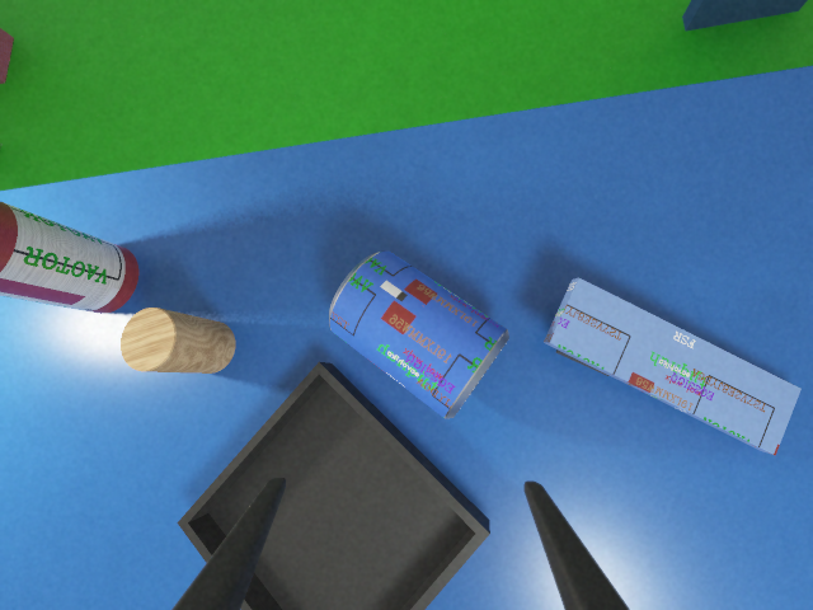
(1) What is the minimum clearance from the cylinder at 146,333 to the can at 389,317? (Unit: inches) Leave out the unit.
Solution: 4.2
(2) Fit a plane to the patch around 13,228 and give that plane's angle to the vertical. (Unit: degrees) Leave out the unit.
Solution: 0
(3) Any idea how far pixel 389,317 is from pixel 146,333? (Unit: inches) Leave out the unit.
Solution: 7.1
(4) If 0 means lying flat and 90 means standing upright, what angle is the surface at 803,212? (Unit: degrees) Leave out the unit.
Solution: 0
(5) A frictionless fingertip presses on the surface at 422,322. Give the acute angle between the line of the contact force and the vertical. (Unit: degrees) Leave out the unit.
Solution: 10
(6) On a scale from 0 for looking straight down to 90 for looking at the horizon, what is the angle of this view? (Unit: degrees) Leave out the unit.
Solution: 15
